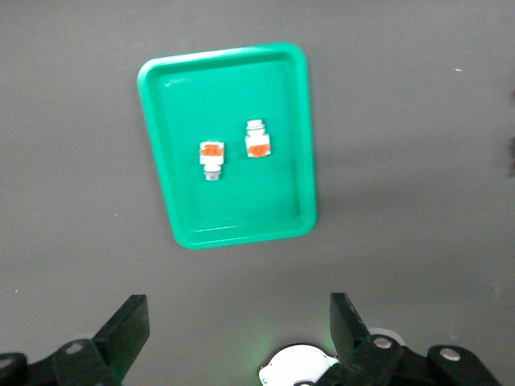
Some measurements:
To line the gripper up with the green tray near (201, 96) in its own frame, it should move 8.8 cm left and 19.7 cm up.
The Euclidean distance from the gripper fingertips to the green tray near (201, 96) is 43.2 cm.
